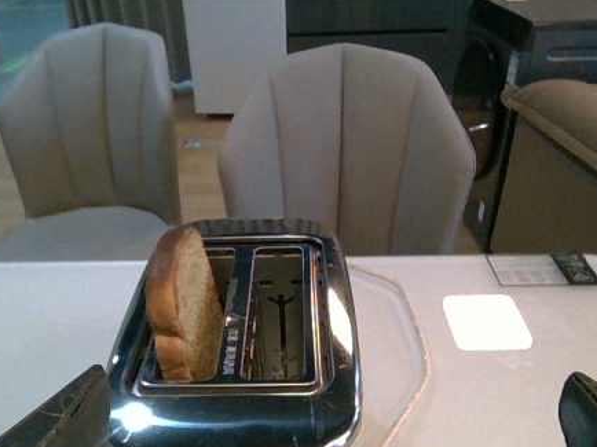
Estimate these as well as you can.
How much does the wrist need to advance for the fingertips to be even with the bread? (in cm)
Estimated 19.9 centimetres.
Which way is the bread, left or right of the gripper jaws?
From what I can see, left.
